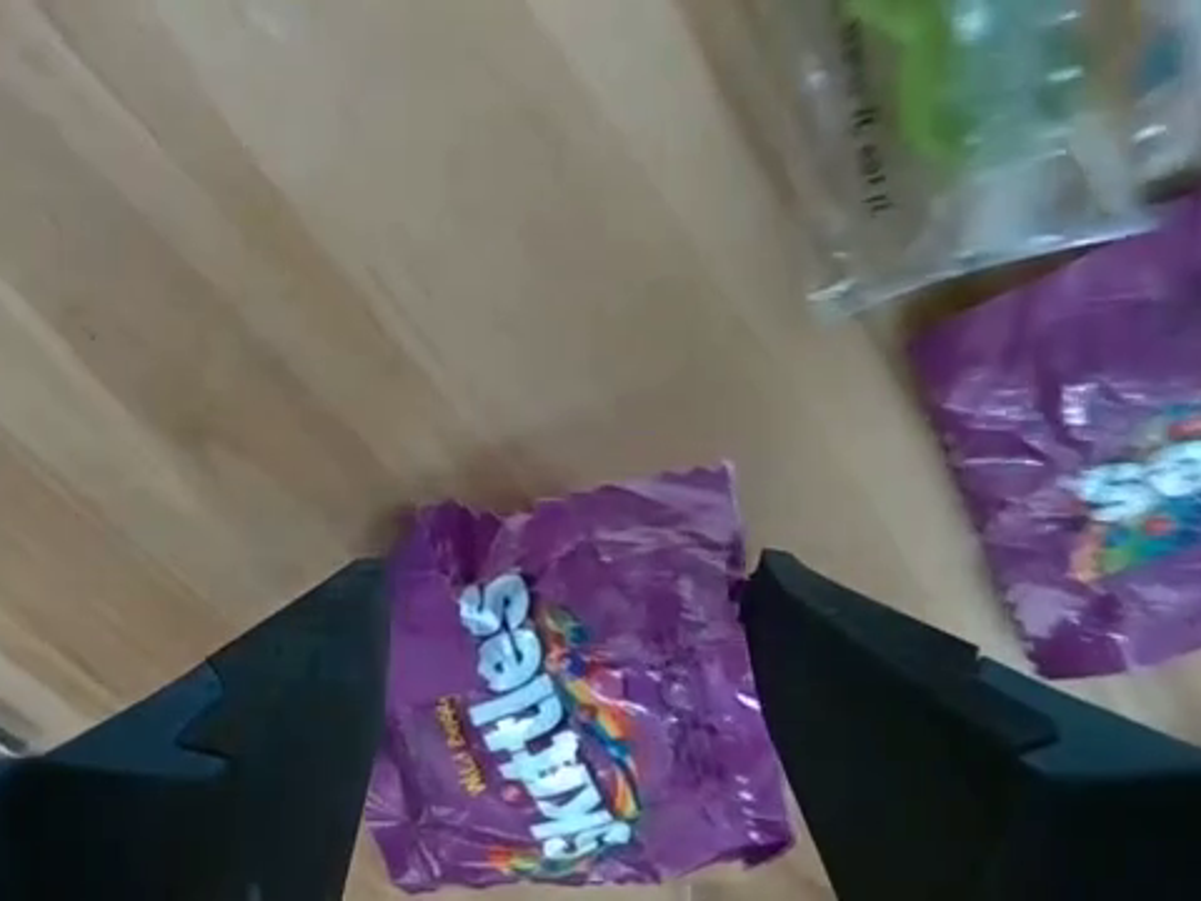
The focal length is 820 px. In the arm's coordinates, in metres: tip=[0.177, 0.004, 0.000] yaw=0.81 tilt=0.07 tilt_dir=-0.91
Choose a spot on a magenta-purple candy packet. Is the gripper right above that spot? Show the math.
Magenta-purple candy packet: at (576, 767)
Spot straight below the gripper: (571, 575)
Offset right in the image ≈ 0.001 m
Offset up in the image ≈ -0.030 m
Image right, in the arm's axes = (cos(yaw), sin(yaw)) = (cos(0.81), sin(0.81)) = (0.689, 0.724)
Image up, in the arm's axes = (-sin(yaw), cos(yaw)) = (-0.724, 0.689)
Move = offset right · image right + offset up · image up = 0.001 · (0.689, 0.724) + (-0.030) · (-0.724, 0.689) = (0.022, -0.020) m
Goal = tip + move = (0.177, 0.004) + (0.022, -0.020) = (0.199, -0.016) m
Distance to move = √(0.022² + (-0.020)²) = 0.030 m
Lined up (within 0.02 m)? 0.030 ≥ 0.02, so no
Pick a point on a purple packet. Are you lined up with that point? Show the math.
Purple packet: at (1104, 379)
Spot straight below the gripper: (571, 575)
Offset right in the image ≈ 0.069 m
Offset up in the image ≈ 0.027 m
Image right, in the arm's axes = (cos(yaw), sin(yaw)) = (cos(0.81), sin(0.81)) = (0.689, 0.724)
Image up, in the arm's axes = (-sin(yaw), cos(yaw)) = (-0.724, 0.689)
Move = offset right · image right + offset up · image up = 0.069 · (0.689, 0.724) + 0.027 · (-0.724, 0.689) = (0.028, 0.069) m
Goal = tip + move = (0.177, 0.004) + (0.028, 0.069) = (0.205, 0.073) m
Distance to move = √(0.028² + 0.069²) = 0.074 m
Lined up (within 0.02 m)? 0.074 ≥ 0.02, so no
